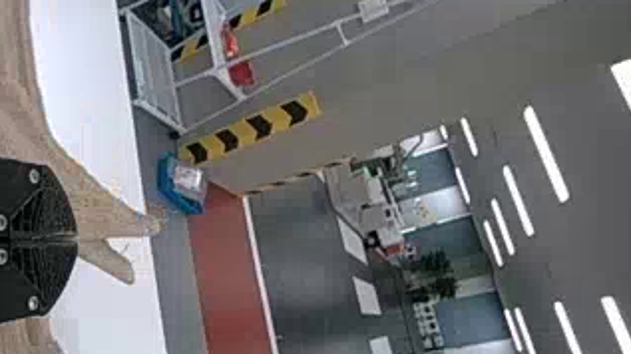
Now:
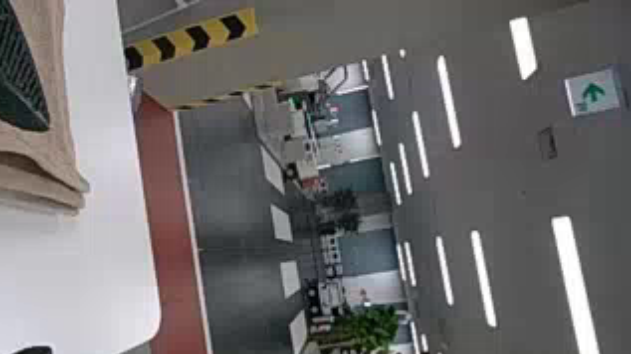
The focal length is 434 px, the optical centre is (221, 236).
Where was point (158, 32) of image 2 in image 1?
[220, 126]
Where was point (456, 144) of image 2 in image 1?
[563, 198]
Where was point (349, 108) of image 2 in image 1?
[429, 168]
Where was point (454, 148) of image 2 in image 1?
[561, 203]
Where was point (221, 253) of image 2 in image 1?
[300, 336]
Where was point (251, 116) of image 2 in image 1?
[325, 188]
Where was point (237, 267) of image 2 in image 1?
[321, 351]
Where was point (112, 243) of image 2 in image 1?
out of view
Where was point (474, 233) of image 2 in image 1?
[606, 299]
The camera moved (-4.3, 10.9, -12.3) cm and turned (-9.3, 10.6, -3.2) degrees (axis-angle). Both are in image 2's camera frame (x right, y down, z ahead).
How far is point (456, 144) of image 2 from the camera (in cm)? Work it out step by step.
In image 1: (563, 198)
Lens distortion: small
With the camera's turn undone = (563, 198) rotated by (9.3, -10.6, 3.2) degrees = (457, 149)
Parallax in y = 149 − 144 = 5 px, too small to triangulate
Depth by eye ≈ 585.0 cm
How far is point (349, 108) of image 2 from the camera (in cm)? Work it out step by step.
In image 1: (429, 168)
Lens distortion: small
With the camera's turn undone = (429, 168) rotated by (9.3, -10.6, 3.2) degrees = (348, 110)
Parallax in y = 110 − 108 = 2 px, too small to triangulate
Depth by eye ≈ 1066.1 cm
